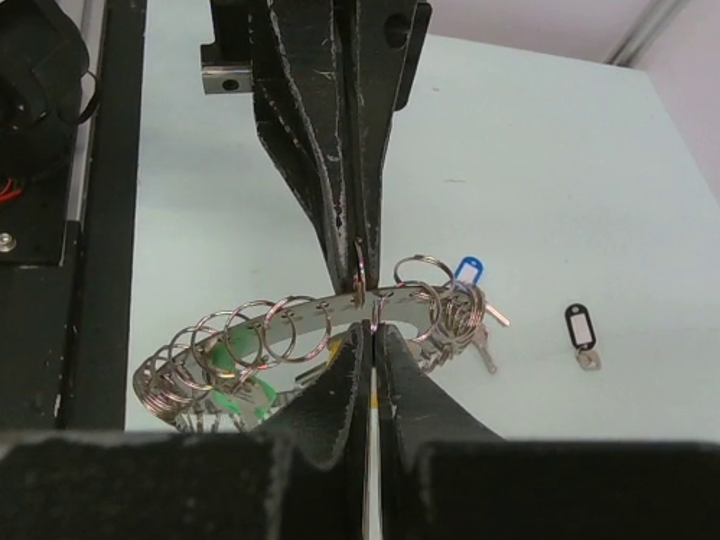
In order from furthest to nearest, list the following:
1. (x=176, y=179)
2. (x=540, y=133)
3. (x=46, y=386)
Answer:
(x=540, y=133) > (x=176, y=179) > (x=46, y=386)

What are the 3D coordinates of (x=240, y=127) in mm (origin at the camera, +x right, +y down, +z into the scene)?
(-117, -140, 558)

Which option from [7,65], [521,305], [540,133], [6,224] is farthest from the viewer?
[540,133]

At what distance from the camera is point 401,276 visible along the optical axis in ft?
1.708

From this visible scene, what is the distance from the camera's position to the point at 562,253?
1.947 ft

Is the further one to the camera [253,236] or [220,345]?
[253,236]

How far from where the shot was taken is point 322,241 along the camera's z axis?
0.198 meters

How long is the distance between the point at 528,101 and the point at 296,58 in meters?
0.625

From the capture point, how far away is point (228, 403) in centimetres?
20.1

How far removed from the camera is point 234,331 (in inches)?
7.12

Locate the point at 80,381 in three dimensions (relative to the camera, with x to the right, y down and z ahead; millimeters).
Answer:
(-198, 79, 403)

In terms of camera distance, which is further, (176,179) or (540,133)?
(540,133)

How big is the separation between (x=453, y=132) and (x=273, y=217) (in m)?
0.251

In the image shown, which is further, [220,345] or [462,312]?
[462,312]

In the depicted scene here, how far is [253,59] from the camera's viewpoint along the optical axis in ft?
0.618

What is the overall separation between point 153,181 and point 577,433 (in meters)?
0.433

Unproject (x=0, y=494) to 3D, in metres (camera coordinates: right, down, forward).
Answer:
(-0.021, 0.013, 0.033)

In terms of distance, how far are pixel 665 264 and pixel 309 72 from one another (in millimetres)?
597

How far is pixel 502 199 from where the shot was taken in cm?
60.9

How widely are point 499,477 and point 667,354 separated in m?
0.617

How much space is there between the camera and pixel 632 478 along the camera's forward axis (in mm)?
32

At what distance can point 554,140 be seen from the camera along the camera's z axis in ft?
2.258

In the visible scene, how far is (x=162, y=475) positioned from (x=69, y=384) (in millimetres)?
418
